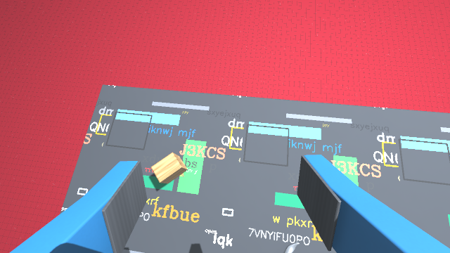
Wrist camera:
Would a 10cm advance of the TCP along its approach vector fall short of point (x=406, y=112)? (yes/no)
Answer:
yes
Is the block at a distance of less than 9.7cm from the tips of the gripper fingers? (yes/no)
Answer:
no
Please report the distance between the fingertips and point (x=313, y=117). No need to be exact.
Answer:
31cm
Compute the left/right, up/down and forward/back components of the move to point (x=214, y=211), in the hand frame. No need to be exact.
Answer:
1cm to the left, then 18cm down, then 18cm forward
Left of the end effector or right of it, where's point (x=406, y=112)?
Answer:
right
